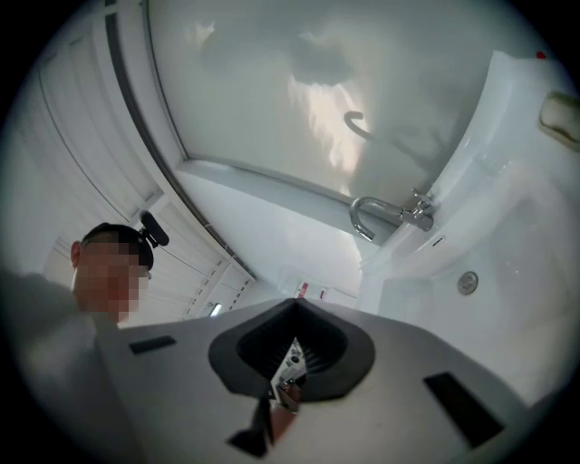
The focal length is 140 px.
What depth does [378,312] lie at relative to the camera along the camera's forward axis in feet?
1.453

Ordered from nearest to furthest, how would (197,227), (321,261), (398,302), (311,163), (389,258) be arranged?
1. (398,302)
2. (389,258)
3. (311,163)
4. (321,261)
5. (197,227)

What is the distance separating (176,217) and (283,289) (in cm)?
167.3

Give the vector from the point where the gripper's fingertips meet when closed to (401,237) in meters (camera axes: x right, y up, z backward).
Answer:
(0.420, 0.030, -0.342)

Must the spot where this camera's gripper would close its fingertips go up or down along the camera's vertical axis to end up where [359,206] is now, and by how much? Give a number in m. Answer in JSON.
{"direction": "up", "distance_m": 0.123}

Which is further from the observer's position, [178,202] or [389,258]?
[178,202]

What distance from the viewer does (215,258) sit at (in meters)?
2.508

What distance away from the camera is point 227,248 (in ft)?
8.229

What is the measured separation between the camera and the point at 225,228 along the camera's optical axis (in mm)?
1641

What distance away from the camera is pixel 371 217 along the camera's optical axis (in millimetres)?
653

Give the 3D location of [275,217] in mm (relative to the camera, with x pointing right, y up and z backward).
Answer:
(-108, 85, -826)

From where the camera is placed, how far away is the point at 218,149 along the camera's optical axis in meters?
0.820

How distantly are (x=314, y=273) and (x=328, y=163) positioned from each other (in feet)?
3.324

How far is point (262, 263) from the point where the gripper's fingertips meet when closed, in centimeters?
215.3

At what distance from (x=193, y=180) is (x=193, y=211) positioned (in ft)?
2.561

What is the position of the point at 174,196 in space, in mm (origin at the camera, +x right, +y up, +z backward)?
(-1324, 397, -1223)

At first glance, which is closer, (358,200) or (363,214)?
(358,200)

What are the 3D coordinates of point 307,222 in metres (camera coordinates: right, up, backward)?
(0.072, 0.049, -0.709)

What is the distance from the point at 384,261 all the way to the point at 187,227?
228.3 centimetres

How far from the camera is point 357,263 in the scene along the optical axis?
2.584 ft

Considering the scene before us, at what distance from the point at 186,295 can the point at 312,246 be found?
267.4cm

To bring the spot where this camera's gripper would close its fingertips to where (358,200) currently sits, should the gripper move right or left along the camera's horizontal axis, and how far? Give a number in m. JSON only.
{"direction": "right", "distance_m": 0.183}

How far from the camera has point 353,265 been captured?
2.707 ft

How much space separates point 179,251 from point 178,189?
96.0 centimetres

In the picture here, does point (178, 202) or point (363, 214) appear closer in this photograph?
point (363, 214)

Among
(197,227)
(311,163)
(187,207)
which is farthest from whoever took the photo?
(197,227)

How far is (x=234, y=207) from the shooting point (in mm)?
1005
